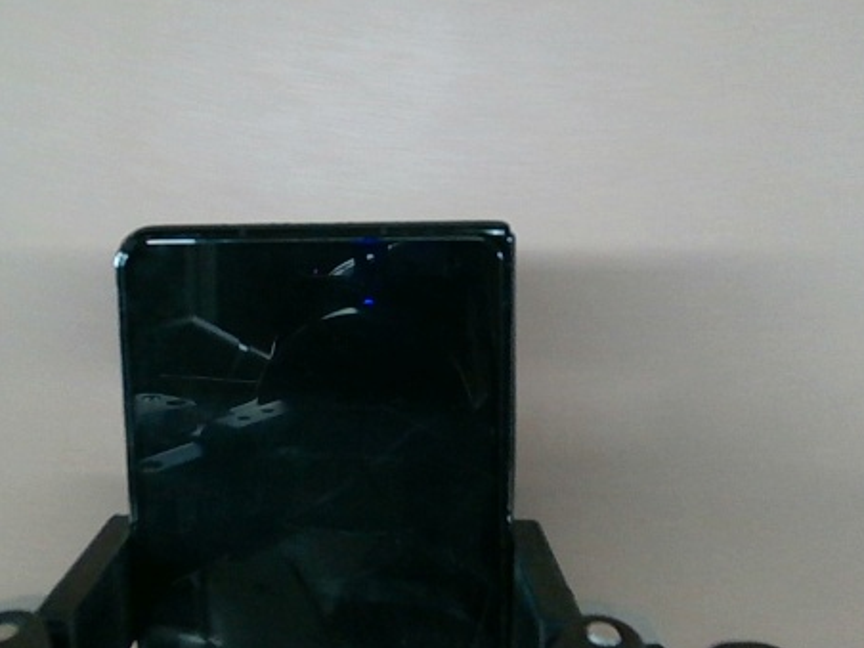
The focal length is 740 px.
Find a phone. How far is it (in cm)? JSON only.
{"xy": [320, 371], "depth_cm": 12.8}
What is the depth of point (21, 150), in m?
0.21
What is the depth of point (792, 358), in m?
0.21
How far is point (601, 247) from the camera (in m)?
0.21
